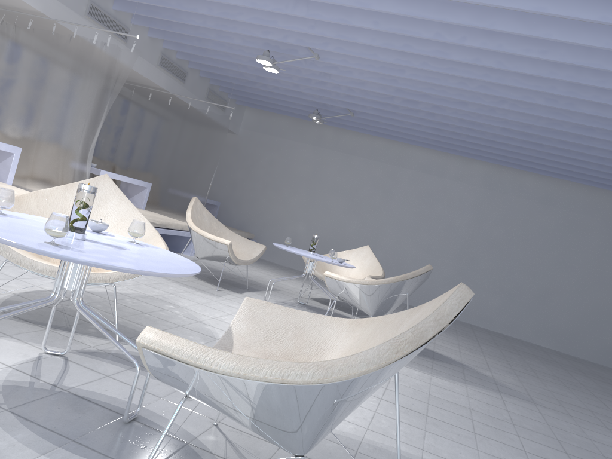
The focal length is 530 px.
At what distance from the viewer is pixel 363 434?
2266mm

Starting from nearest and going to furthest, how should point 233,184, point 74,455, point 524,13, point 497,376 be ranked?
point 74,455
point 524,13
point 497,376
point 233,184

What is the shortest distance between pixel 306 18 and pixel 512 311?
564cm

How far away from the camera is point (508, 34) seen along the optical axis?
3.98 metres

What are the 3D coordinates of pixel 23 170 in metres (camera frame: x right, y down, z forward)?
(-2.61, -0.54, 4.89)

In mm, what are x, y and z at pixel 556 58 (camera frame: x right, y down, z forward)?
(1835, -1252, 3887)

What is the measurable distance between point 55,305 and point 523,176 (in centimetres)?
765

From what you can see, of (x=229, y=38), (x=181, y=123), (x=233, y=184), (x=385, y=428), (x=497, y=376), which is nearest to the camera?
(x=385, y=428)

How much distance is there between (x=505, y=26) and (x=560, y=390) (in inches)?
123

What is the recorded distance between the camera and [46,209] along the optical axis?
2806 mm

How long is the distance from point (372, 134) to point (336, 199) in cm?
128

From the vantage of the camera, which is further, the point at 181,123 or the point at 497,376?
the point at 181,123

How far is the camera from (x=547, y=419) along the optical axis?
11.4ft

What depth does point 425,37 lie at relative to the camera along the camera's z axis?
4.15 meters

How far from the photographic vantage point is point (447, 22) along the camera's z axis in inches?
149

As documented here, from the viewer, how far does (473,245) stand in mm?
8392

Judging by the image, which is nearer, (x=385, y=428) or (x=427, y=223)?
(x=385, y=428)

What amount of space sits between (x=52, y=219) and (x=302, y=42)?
408cm

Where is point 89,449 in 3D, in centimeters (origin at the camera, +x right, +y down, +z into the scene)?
(-62, 63, 153)

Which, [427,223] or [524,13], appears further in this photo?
[427,223]

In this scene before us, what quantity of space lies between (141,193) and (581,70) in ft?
17.0

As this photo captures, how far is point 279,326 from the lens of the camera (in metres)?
1.94

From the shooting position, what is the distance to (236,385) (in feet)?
3.82
